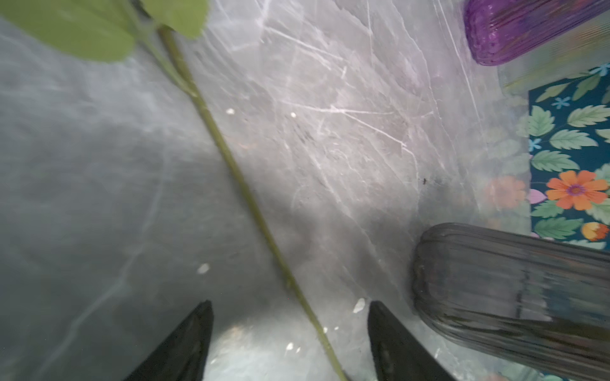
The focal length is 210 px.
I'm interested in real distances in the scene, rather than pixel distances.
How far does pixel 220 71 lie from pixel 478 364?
45.0cm

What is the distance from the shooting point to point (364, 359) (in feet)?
0.53

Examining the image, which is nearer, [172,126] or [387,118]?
[172,126]

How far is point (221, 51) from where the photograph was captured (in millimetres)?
107

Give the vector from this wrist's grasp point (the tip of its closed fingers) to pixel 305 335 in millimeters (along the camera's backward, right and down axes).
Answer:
(-37, 9, 32)

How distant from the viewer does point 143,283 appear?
8.7 centimetres

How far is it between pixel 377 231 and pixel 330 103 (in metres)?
0.10

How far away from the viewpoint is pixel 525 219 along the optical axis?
1.591 feet

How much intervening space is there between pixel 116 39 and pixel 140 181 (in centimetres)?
5.2

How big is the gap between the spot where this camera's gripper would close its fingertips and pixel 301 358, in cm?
5.6

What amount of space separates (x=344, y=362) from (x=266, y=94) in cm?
17.5

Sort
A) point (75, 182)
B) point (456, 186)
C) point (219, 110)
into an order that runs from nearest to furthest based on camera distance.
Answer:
1. point (75, 182)
2. point (219, 110)
3. point (456, 186)

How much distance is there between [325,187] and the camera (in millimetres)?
144

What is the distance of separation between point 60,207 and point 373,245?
0.18 m

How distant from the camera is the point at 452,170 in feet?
0.87

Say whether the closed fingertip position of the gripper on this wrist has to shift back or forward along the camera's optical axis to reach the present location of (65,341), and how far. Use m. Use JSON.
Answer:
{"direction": "back", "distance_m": 0.020}

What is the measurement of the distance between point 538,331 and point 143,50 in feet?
0.92

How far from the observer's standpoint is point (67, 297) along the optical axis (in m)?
0.07

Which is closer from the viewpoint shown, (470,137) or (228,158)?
(228,158)

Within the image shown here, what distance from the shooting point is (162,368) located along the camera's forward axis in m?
0.06

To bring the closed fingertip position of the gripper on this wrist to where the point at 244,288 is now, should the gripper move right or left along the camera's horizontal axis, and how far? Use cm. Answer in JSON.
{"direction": "left", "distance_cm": 2.5}

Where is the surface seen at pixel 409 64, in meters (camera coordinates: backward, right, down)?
(-0.212, 0.117, -0.120)

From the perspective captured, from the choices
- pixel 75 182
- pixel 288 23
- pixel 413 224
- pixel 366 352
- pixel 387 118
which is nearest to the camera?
pixel 75 182

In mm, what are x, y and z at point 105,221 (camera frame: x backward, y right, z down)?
(-81, -71, 10)

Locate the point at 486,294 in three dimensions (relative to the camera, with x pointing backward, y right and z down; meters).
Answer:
(-0.164, 0.151, 0.074)

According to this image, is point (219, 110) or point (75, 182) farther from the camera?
point (219, 110)

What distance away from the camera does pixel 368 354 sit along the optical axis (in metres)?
0.16
